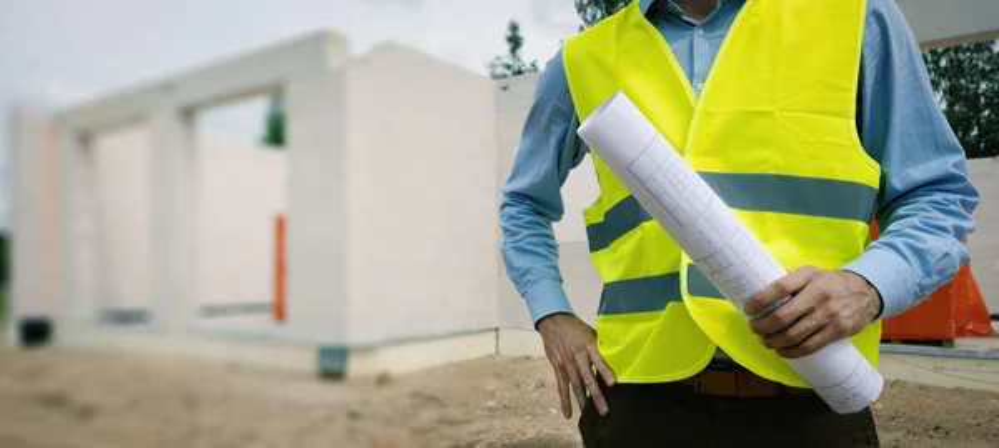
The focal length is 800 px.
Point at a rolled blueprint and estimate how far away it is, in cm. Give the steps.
Position in the image: (715, 238)
Opposite edges: (598, 109), (868, 405)
Apparent size = sqrt((868 - 598)**2 + (405 - 109)**2) = 401 px
True size ~ 54.1 cm
Depth = focal length * true size / apparent size = 800 * 54.1 / 401 = 107.9 cm
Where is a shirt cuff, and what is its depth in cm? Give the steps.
Position in the image: (888, 280)
Opposite edges: (866, 252), (909, 307)
Apparent size = sqrt((909 - 866)**2 + (307 - 252)**2) = 70 px
True size ~ 10.5 cm
Depth = focal length * true size / apparent size = 800 * 10.5 / 70 = 120.0 cm
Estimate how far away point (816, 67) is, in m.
1.33
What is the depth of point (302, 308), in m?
1.21
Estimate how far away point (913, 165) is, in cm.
131.8
